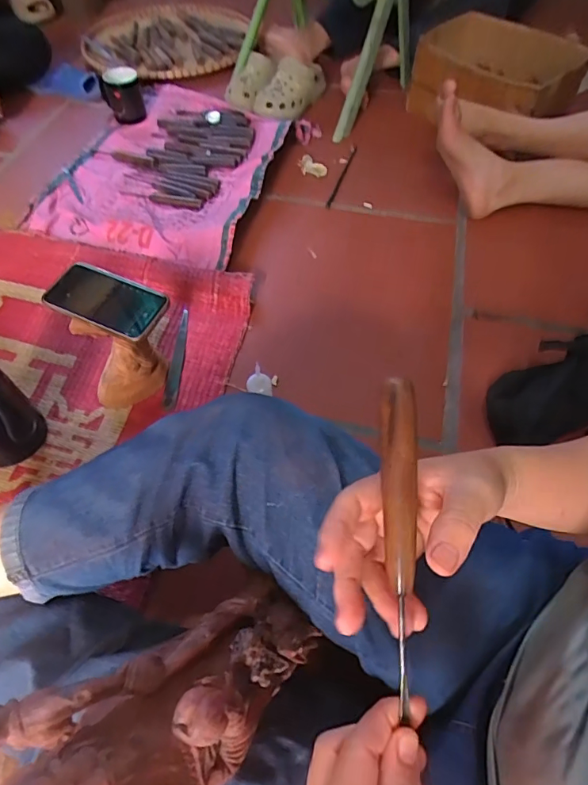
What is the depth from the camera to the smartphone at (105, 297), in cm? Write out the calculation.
Edges: (56, 280), (157, 322)
Physical size parallel to the image plane ≈ 13.7 cm
Apparent size = √((157 − 56)² + (322 − 280)²) = 109 px
Focal length ≈ 470 px
Distance = focal length × physical size ÷ apparent size = 470 × 13.7 ÷ 109 = 59.1 cm
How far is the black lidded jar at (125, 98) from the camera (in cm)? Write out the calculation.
Edges: (115, 67), (129, 124)
Physical size parallel to the image plane ≈ 14.1 cm
Apparent size = √((129 − 115)² + (124 − 67)²) = 59 px
Distance = focal length × physical size ÷ apparent size = 470 × 14.1 ÷ 59 = 112.3 cm
